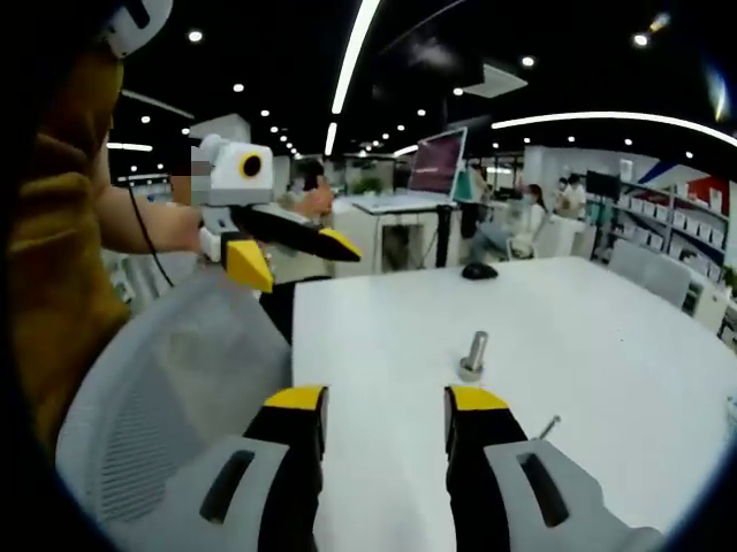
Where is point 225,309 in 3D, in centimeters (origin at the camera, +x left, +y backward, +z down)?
(19.7, -27.1, 3.8)

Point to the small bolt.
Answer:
(552, 429)

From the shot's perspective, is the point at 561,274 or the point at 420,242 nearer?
the point at 561,274

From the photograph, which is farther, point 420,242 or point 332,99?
point 332,99

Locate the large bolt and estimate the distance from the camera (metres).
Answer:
(472, 355), 0.279 metres

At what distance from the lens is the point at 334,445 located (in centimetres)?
19.9

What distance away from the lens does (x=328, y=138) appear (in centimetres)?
438.5

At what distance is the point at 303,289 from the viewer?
0.547 meters

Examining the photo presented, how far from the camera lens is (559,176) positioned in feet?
12.222

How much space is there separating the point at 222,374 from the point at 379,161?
16.241 feet

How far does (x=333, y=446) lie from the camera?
198 millimetres

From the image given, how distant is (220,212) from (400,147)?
5152 mm

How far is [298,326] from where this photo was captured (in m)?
0.406

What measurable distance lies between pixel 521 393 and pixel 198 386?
375 millimetres

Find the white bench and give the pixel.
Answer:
[380, 334]

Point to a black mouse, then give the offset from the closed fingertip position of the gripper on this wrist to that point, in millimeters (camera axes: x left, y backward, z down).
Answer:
(480, 273), offset (-266, -474, -82)

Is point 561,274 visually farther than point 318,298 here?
Yes

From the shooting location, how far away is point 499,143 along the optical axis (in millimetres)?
4342

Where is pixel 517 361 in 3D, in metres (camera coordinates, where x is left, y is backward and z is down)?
(-0.207, -0.304, 0.120)

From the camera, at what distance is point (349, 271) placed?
240.3cm

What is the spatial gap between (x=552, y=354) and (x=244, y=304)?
47.8 centimetres
